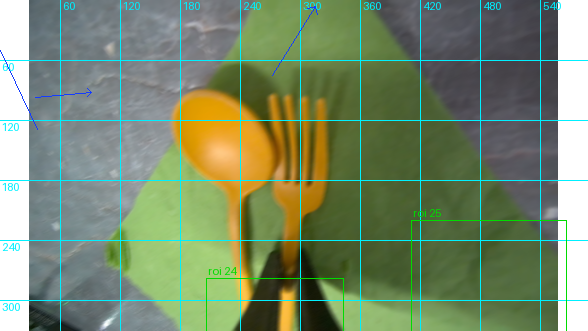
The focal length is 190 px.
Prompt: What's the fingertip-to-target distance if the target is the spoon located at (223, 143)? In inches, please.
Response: about 2.5 in

